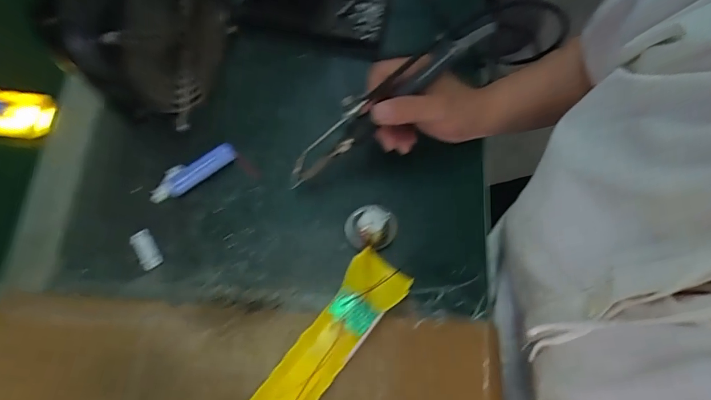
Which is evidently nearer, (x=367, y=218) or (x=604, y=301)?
(x=604, y=301)

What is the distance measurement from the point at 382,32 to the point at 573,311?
0.325 m

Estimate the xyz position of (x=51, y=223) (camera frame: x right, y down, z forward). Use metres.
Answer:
(-0.270, 0.021, 0.369)

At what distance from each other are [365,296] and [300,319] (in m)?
0.062

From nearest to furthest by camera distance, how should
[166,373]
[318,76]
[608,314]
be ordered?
1. [608,314]
2. [166,373]
3. [318,76]

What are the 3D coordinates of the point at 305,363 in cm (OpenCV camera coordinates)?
(-4.0, 13.0, 31.9)

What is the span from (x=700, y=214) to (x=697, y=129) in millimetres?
44

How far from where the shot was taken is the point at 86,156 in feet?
1.313

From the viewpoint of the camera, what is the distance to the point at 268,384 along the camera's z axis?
1.036ft

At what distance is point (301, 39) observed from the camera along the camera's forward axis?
1.424 ft

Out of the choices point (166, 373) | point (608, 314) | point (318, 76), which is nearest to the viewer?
point (608, 314)

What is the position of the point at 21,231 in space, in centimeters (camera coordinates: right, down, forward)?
(-30.1, 2.9, 37.4)

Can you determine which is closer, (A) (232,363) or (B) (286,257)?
(A) (232,363)

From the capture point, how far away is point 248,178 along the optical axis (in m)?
0.397

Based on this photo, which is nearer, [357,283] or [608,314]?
[608,314]

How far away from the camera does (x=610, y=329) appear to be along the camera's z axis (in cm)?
22.4

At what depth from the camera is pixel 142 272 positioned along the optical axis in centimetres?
36.1

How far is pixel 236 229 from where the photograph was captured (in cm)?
38.3

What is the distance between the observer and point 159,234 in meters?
0.374

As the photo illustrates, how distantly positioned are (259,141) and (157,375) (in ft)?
0.750

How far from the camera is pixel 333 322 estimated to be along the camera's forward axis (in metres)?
0.330

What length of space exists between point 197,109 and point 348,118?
16.1 centimetres

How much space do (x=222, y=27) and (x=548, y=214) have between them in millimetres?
333
